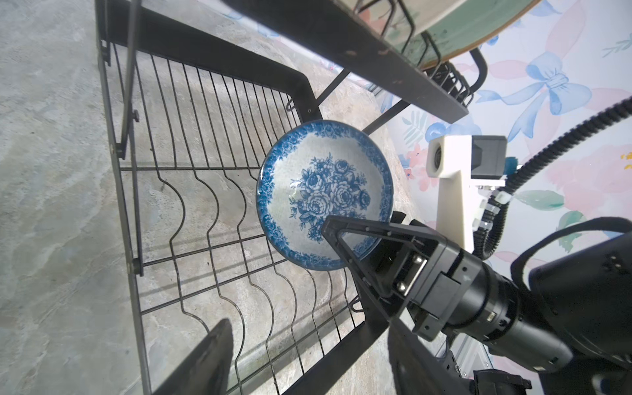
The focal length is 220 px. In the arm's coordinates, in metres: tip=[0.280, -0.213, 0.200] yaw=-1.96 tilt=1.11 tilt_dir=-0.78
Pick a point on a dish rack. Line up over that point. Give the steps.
Dish rack: at (202, 103)
Spot straight below the gripper: (195, 335)
Offset right in the picture: about -0.055 m (as if seen from straight overhead; perspective puts the point's pixel right of the landing spot)
Offset up in the picture: about 0.274 m
Picture right, in the arm's axes = (cos(yaw), sin(yaw)) = (cos(-1.96), sin(-1.96)) = (-0.379, -0.925)
Picture up, in the arm's axes = (-sin(yaw), cos(yaw)) = (0.925, -0.379)
Move = offset right * picture right + offset up * picture up = -0.055 * (-0.379, -0.925) + 0.274 * (0.925, -0.379) = (0.274, -0.053) m
Goal = tip + move = (0.280, -0.213) + (0.274, -0.053) = (0.554, -0.266) m
Length of the move = sqrt(0.274^2 + (-0.053)^2) = 0.279 m
Lined up before moving (within 0.02 m)? 0.279 >= 0.02, so no
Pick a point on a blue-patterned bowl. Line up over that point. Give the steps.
Blue-patterned bowl: at (326, 173)
Spot straight below the gripper: (195, 335)
Offset right in the picture: about 0.057 m
Offset up in the picture: about 0.129 m
Picture right, in the arm's axes = (cos(yaw), sin(yaw)) = (cos(-1.96), sin(-1.96)) = (-0.379, -0.925)
Picture up, in the arm's axes = (-sin(yaw), cos(yaw)) = (0.925, -0.379)
Move = offset right * picture right + offset up * picture up = 0.057 * (-0.379, -0.925) + 0.129 * (0.925, -0.379) = (0.098, -0.102) m
Goal = tip + move = (0.280, -0.213) + (0.098, -0.102) = (0.378, -0.315) m
Length of the move = sqrt(0.098^2 + (-0.102)^2) = 0.141 m
Lined up before moving (within 0.02 m)? 0.141 >= 0.02, so no
